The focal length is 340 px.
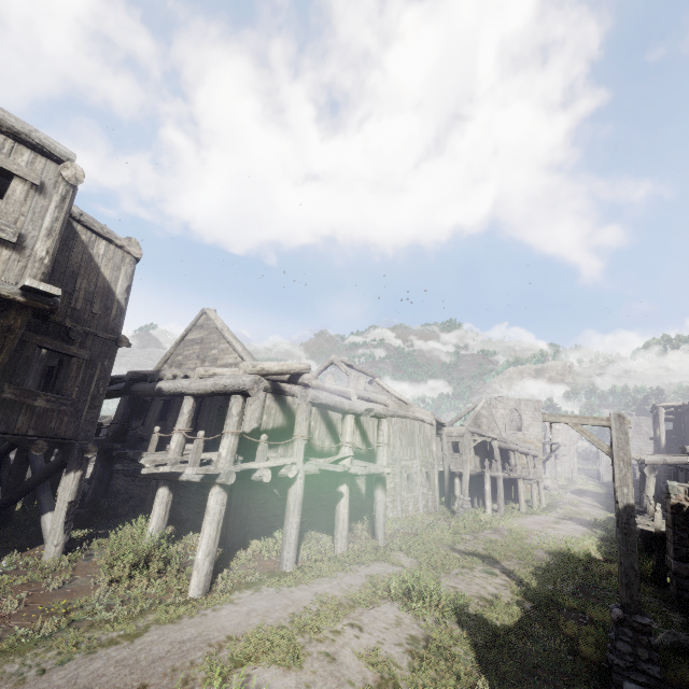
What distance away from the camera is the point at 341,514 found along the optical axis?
36.3 ft

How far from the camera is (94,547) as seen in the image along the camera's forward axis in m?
9.01

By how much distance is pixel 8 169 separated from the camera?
6.07m

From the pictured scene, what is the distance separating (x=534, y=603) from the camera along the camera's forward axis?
8938mm

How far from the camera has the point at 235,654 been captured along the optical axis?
17.7 ft

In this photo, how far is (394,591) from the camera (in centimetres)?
779

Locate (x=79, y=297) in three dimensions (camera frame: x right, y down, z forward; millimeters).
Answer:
(-6722, -1186, 8727)

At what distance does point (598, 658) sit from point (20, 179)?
14.2 metres

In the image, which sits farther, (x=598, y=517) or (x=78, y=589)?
(x=598, y=517)

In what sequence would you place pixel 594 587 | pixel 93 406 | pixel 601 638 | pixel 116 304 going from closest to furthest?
1. pixel 601 638
2. pixel 93 406
3. pixel 116 304
4. pixel 594 587

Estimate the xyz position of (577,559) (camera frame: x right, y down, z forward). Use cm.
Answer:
(926, 853, 1369)

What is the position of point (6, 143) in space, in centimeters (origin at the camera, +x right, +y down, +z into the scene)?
(-605, -360, 618)

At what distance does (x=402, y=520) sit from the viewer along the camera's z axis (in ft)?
53.0

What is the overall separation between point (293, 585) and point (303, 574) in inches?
33.7

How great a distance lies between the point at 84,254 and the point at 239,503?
8174mm

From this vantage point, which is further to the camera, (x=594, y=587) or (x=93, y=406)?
(x=594, y=587)

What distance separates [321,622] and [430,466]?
16057 millimetres

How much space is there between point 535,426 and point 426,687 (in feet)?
145

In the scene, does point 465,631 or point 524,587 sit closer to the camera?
point 465,631

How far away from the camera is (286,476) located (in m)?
9.34

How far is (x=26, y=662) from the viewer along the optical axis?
15.9 feet

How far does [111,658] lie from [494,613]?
7.56 metres

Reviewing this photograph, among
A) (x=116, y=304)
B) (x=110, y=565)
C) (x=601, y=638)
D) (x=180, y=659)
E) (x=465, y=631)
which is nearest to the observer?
(x=180, y=659)
